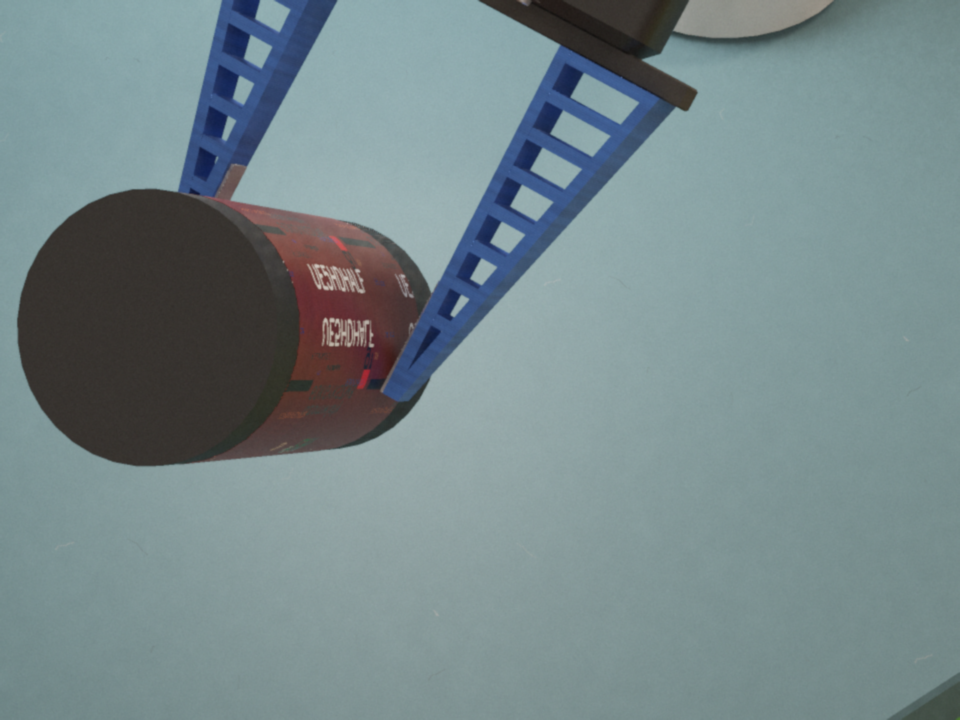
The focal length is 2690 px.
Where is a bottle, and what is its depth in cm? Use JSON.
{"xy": [215, 329], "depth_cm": 57.9}
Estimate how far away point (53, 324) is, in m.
0.588
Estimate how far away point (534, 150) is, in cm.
65.9
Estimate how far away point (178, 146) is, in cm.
110.2
